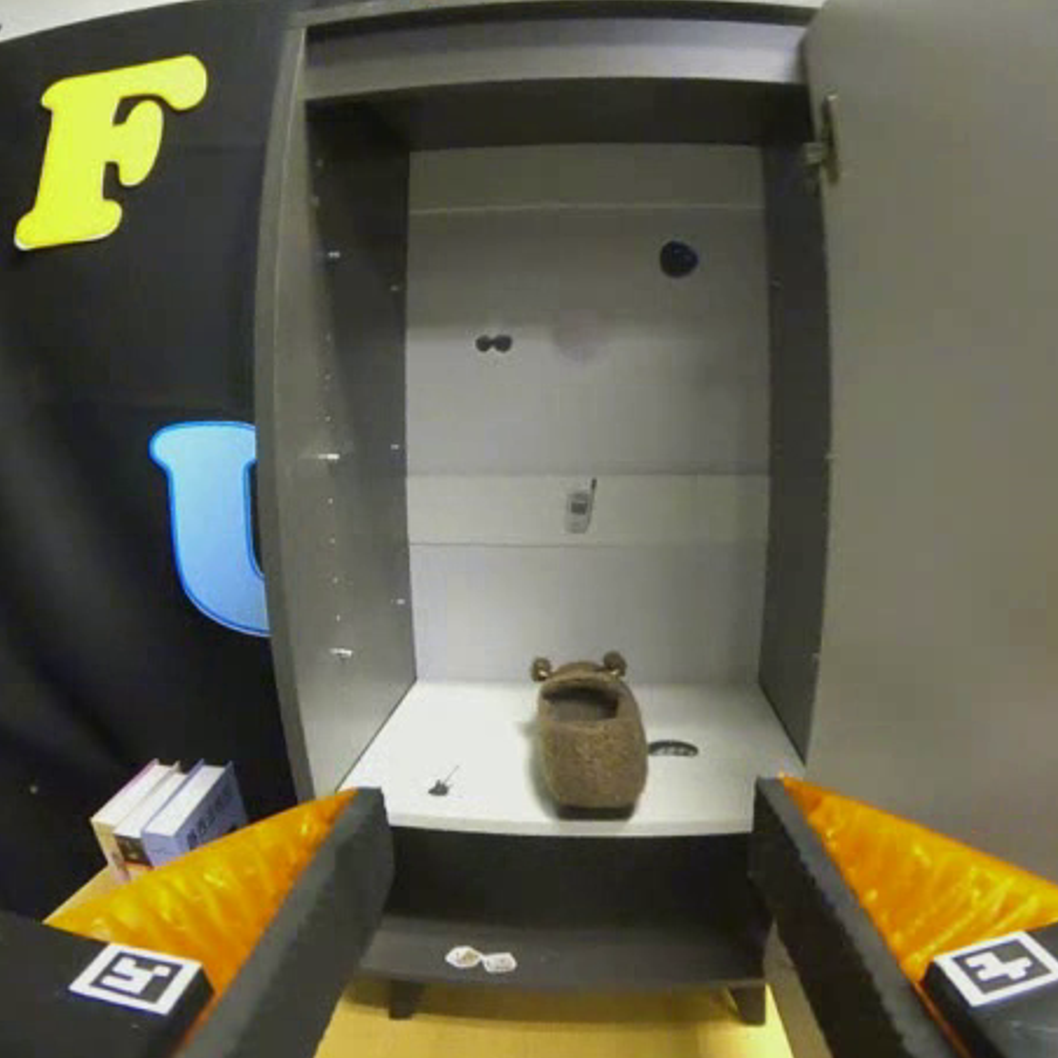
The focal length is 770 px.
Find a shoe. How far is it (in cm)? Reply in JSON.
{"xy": [591, 736], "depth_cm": 49.3}
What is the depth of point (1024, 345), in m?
0.23
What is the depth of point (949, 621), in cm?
29.4
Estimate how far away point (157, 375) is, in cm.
81.8
